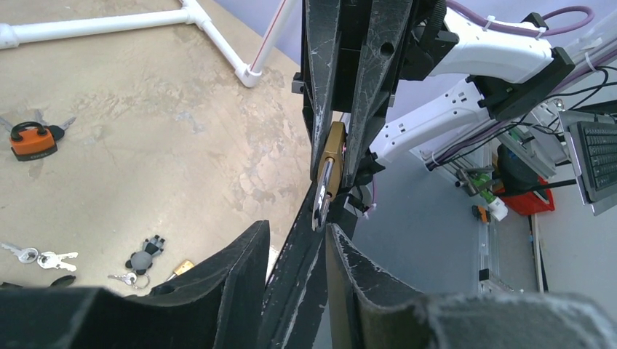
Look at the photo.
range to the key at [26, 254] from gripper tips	424 mm
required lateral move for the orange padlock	Left
